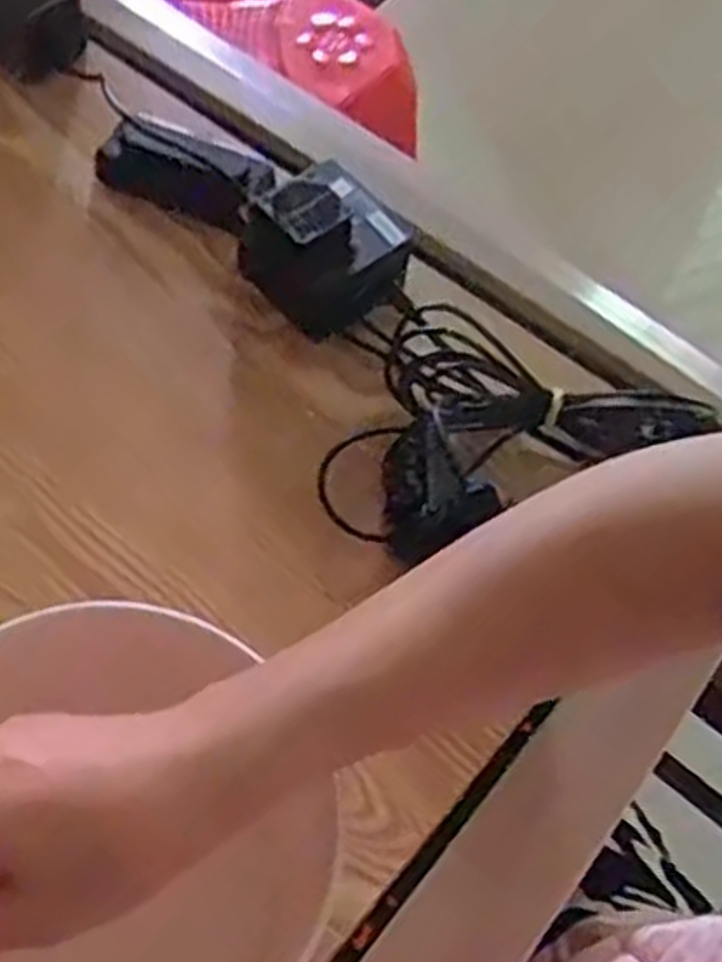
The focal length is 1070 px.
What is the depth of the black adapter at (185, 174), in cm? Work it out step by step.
Edge pixels: (99, 146), (258, 198)
Actual size ≈ 10.1 cm
Size in the image = √((258 − 99)² + (198 − 146)²) = 167 px
Depth = focal length × actual size ÷ size in the image = 1070 × 10.1 ÷ 167 = 64.7 cm
